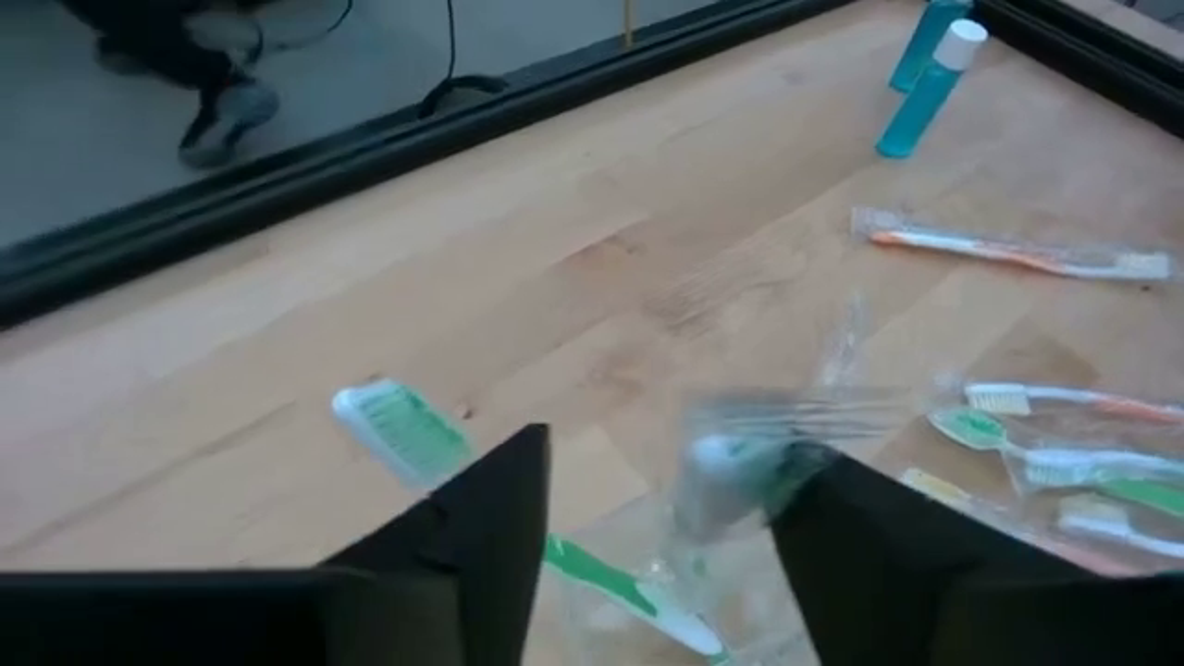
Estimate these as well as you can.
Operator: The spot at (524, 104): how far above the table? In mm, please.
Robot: 15mm
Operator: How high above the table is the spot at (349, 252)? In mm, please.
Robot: 0mm
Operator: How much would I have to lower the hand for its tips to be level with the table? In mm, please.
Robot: 169mm
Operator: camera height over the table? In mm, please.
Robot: 270mm
